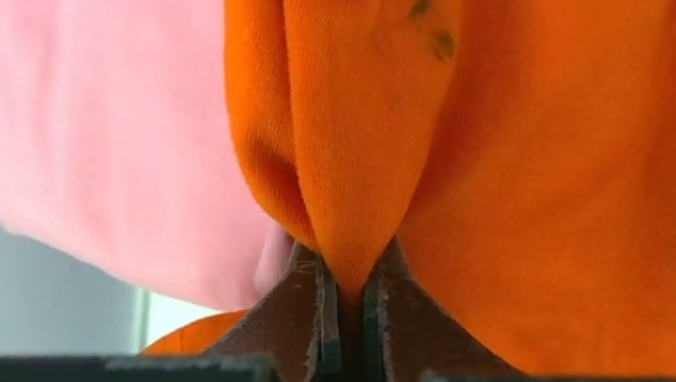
Relative to the camera, the surface at (x=202, y=108) sits at a depth of 19.7 cm.
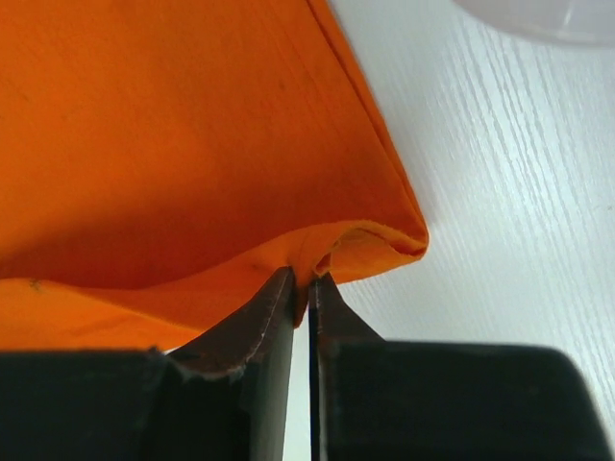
Relative to the camera, the surface at (x=189, y=226) sits at a depth of 22.7 cm.
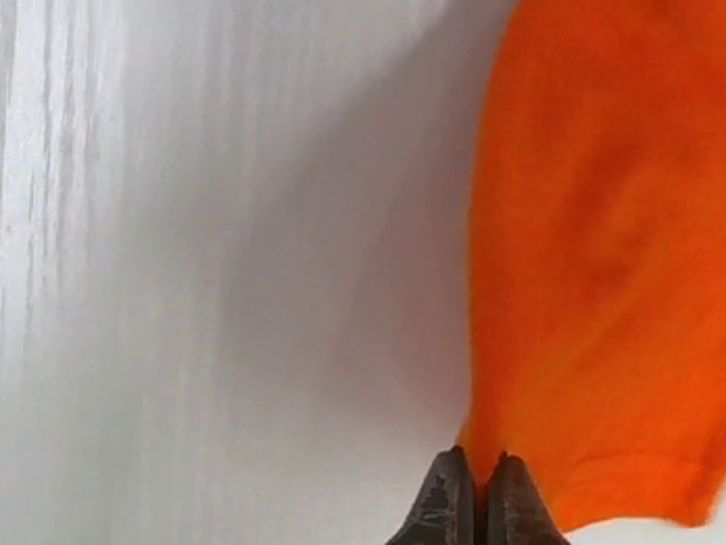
Relative to the camera, the surface at (x=349, y=368) sits at a depth of 20.8 cm.
